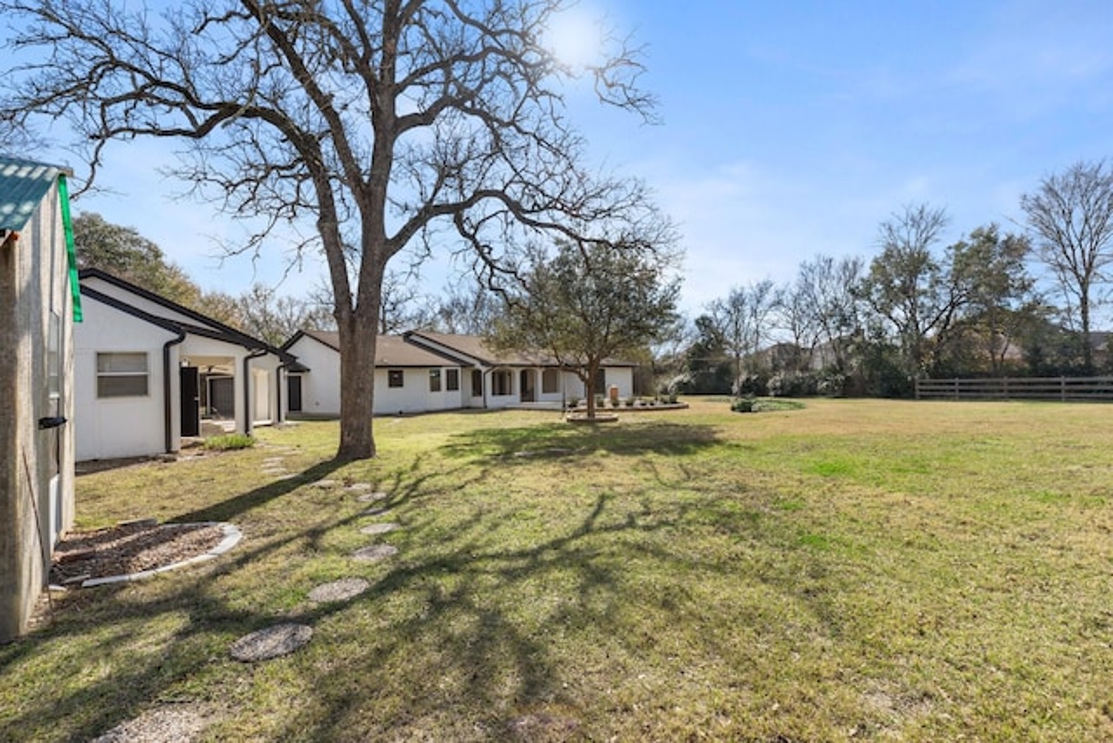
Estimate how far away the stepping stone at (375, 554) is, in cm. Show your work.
Opposite edges: (352, 557), (397, 549)
Real size ~ 38.5 cm
Size in pixels = sqrt((397 - 352)**2 + (557 - 549)**2) = 46 px
Focal length ~ 540 px
Depth = focal length * real size / size in pixels = 540 * 38.5 / 46 = 452.0 cm
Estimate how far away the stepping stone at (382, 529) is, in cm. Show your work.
Opposite edges: (360, 531), (398, 525)
Real size ~ 37.4 cm
Size in pixels = sqrt((398 - 360)**2 + (531 - 525)**2) = 38 px
Depth = focal length * real size / size in pixels = 540 * 37.4 / 38 = 531.5 cm
